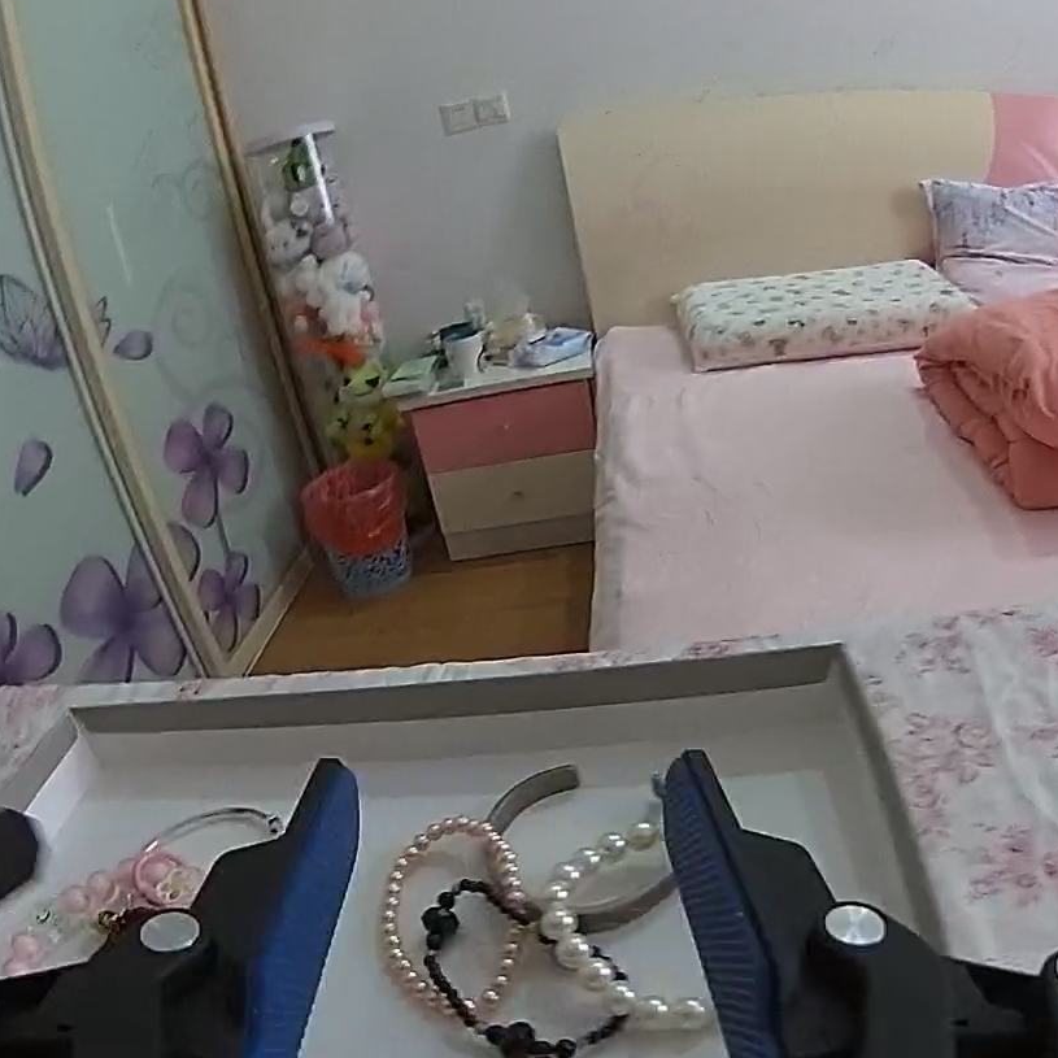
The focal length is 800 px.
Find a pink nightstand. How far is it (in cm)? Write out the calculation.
Pixel: (503, 442)
Opposite edges: (493, 367), (521, 550)
Apparent size = √((521 - 493)² + (550 - 367)²) = 185 px
True size ≈ 46.3 cm
Depth = focal length · true size / apparent size = 800 · 46.3 / 185 = 200.2 cm
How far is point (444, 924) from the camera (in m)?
0.222
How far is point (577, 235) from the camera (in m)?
1.979
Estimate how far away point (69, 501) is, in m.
1.322
